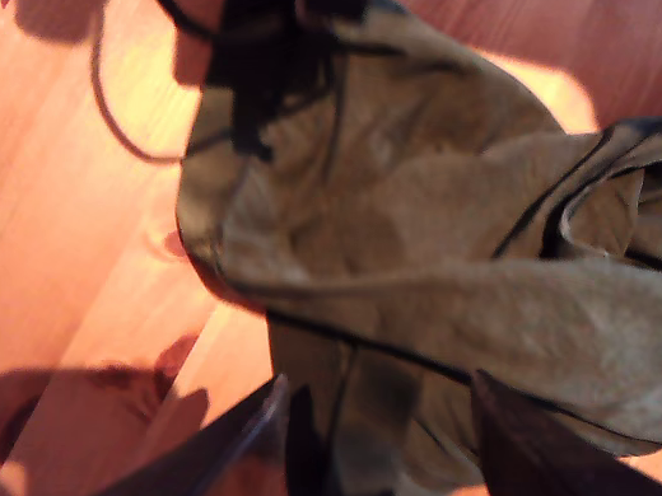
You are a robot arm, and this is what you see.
How far into the scene is the point at (612,163), counting from the camera? Answer in mm. Leave out the unit.
274
Calculate the distance from the point at (628,450) to the point at (148,494). Answer in mm. Leave out the unit.
274
In this image, which is closer: the point at (231,473) or the point at (628,450)?
point at (231,473)
Give the 3D distance separating the point at (410,127) and the point at (231,473). Answer in mm. Leave out the unit.
216
camera distance: the point at (148,494) less than the point at (191,295)? Return a boolean.
True
please estimate depth for the point at (171,489)
Answer in mm. Leave out the unit.
83
Estimate the distance that separates the point at (171,489) and the point at (191,295). Answer in mm. Leave out the unit.
187
